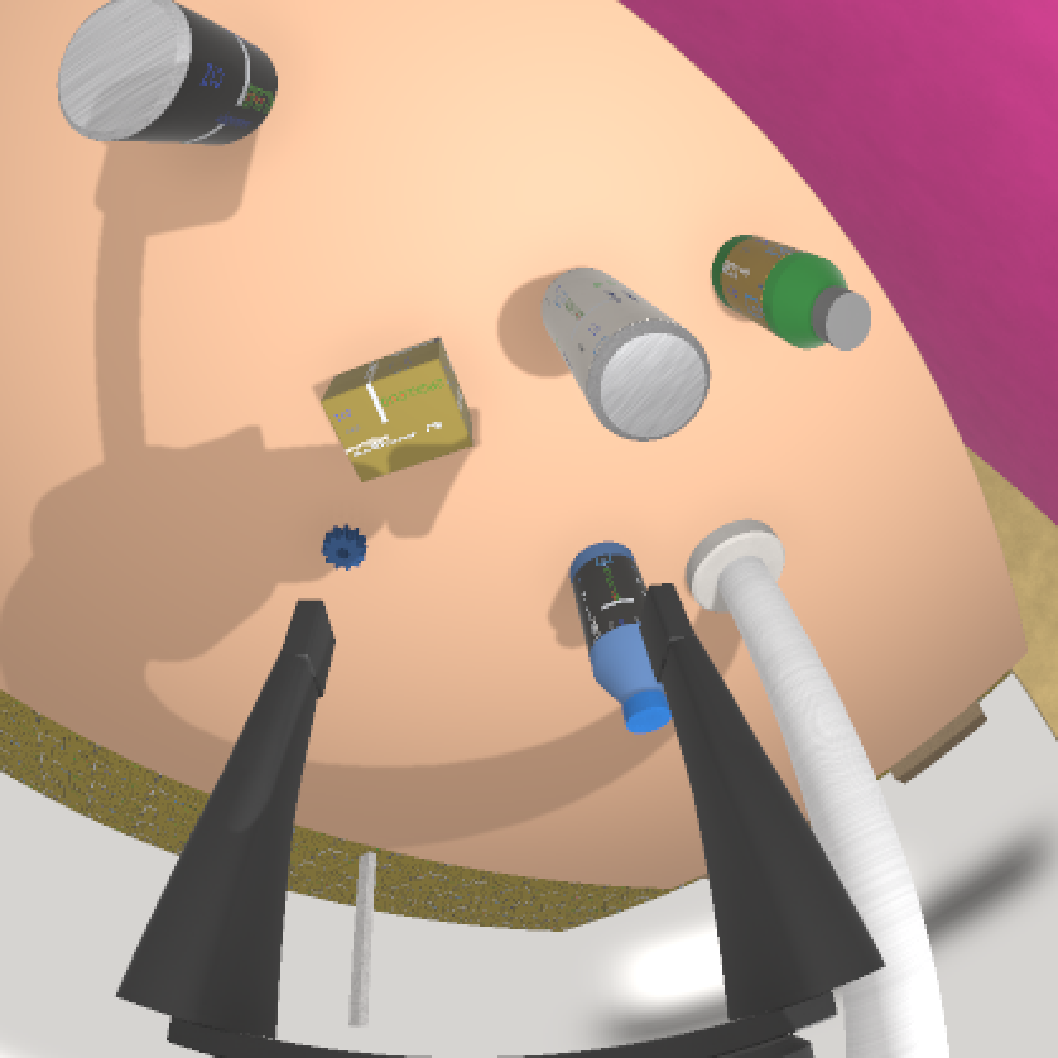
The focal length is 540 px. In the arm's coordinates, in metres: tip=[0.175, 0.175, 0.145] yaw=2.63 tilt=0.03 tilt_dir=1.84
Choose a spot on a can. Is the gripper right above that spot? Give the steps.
Can: at (624, 354)
Going straight down, the gripper lands at: (468, 365)
Error right in the image ≈ 0.059 m
Error up in the image ≈ 0.049 m
Image right, in the arm's axes = (cos(yaw), sin(yaw)) = (cos(2.63), sin(2.63)) = (-0.872, 0.490)
Image up, in the arm's axes = (-sin(yaw), cos(yaw)) = (-0.490, -0.872)
Move = error right × image right + error up × image up = 0.059 × (-0.872, 0.490) + 0.049 × (-0.490, -0.872) = (-0.075, -0.014) m
Goal = tip + move = (0.175, 0.175) + (-0.075, -0.014) = (0.100, 0.161) m
Length of the move = √((-0.075)² + (-0.014)²) = 0.076 m
Lined up (within 0.02 m)? 0.076 ≥ 0.02, so no
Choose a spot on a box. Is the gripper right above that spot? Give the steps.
Box: at (400, 410)
Going straight down, the gripper lands at: (468, 365)
Error right in the image ≈ -0.040 m
Error up in the image ≈ -0.009 m
Image right, in the arm's axes = (cos(yaw), sin(yaw)) = (cos(2.63), sin(2.63)) = (-0.872, 0.490)
Image up, in the arm's axes = (-sin(yaw), cos(yaw)) = (-0.490, -0.872)
Move = error right × image right + error up × image up = -0.040 × (-0.872, 0.490) + (-0.009) × (-0.490, -0.872) = (0.039, -0.012) m
Goal = tip + move = (0.175, 0.175) + (0.039, -0.012) = (0.214, 0.163) m
Length of the move = √(0.039² + (-0.012)²) = 0.041 m
Lined up (within 0.02 m)? 0.041 ≥ 0.02, so no
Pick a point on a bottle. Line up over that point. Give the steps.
Bottle: at (617, 635)
Going straight down, the gripper lands at: (468, 365)
Error right in the image ≈ 0.087 m
Error up in the image ≈ -0.151 m
Image right, in the arm's axes = (cos(yaw), sin(yaw)) = (cos(2.63), sin(2.63)) = (-0.872, 0.490)
Image up, in the arm's axes = (-sin(yaw), cos(yaw)) = (-0.490, -0.872)
Move = error right × image right + error up × image up = 0.087 × (-0.872, 0.490) + (-0.151) × (-0.490, -0.872) = (-0.002, 0.174) m
Goal = tip + move = (0.175, 0.175) + (-0.002, 0.174) = (0.173, 0.349) m
Length of the move = √((-0.002)² + 0.174²) = 0.174 m
Already lined up (within 0.02 m)? 0.174 ≥ 0.02, so no
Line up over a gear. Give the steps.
Gear: at (344, 546)
Going straight down, the gripper lands at: (468, 365)
Error right in the image ≈ -0.099 m
Error up in the image ≈ -0.127 m
Image right, in the arm's axes = (cos(yaw), sin(yaw)) = (cos(2.63), sin(2.63)) = (-0.872, 0.490)
Image up, in the arm's axes = (-sin(yaw), cos(yaw)) = (-0.490, -0.872)
Move = error right × image right + error up × image up = -0.099 × (-0.872, 0.490) + (-0.127) × (-0.490, -0.872) = (0.149, 0.062) m
Goal = tip + move = (0.175, 0.175) + (0.149, 0.062) = (0.324, 0.237) m
Length of the move = √(0.149² + 0.062²) = 0.161 m
Already lined up (within 0.02 m)? 0.161 ≥ 0.02, so no
